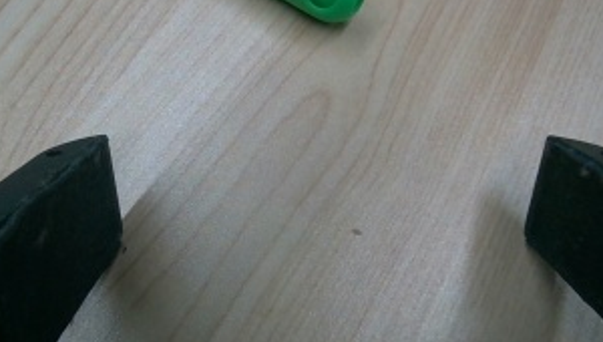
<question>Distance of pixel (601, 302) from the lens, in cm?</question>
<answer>7.2 cm</answer>
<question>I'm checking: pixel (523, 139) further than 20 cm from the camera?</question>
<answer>No</answer>
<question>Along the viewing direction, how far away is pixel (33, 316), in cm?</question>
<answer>5.8 cm</answer>
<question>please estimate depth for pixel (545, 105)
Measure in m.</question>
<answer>0.110 m</answer>
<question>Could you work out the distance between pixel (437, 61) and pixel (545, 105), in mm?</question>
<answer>29 mm</answer>
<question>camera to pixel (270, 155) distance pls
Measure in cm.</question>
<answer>10.3 cm</answer>
